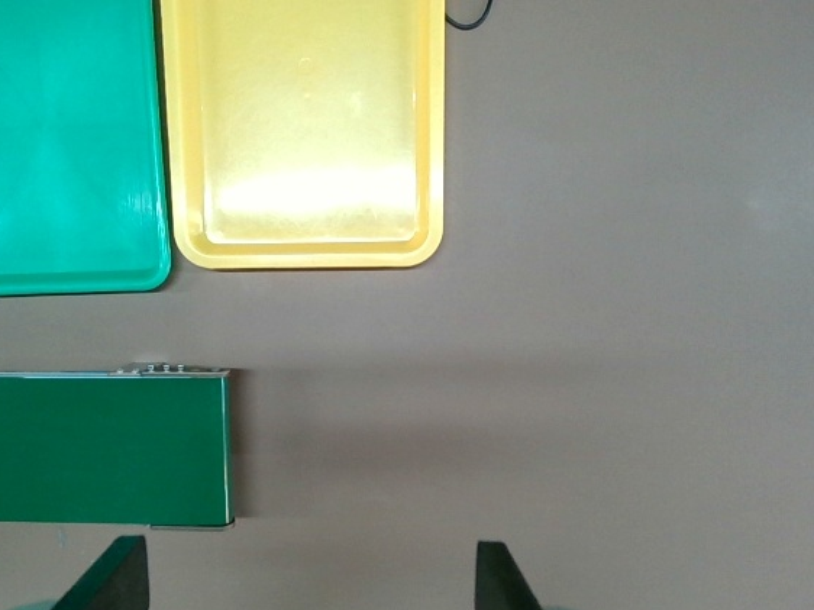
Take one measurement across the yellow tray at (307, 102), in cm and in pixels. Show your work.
Physical size ≈ 26.3 cm
Edges: (168, 134), (442, 134)
Apparent size = 442 - 168 = 274 px
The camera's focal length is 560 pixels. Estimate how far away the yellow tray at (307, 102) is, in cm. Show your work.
Depth = focal length × physical size / apparent size = 560 × 26.3 / 274 = 53.8 cm
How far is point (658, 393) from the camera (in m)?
0.59
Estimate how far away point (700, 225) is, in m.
0.56
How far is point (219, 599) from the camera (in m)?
0.64
